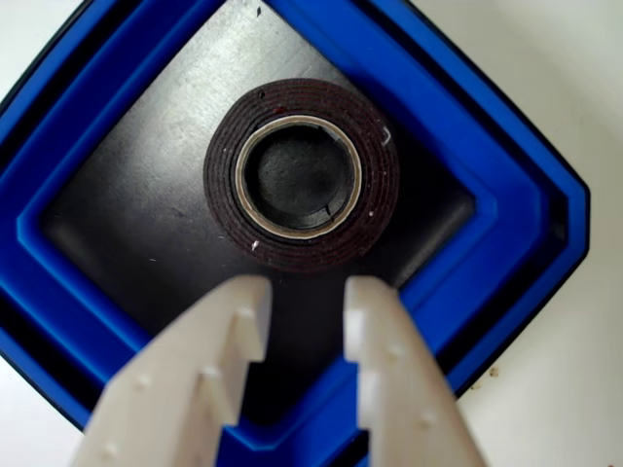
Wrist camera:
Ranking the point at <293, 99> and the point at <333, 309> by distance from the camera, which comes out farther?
The point at <333, 309>
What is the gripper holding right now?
Nothing
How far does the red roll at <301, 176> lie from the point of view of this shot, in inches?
Around 5.9 inches
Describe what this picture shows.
A pale two-fingered gripper is above a blue container with a black bottom, which holds a dark roll of tape.
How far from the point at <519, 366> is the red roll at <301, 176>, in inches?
Around 4.9 inches
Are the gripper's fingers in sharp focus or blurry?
Blurry
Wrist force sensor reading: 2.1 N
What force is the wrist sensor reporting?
The wrist sensor is reporting a force of 2.1 N.
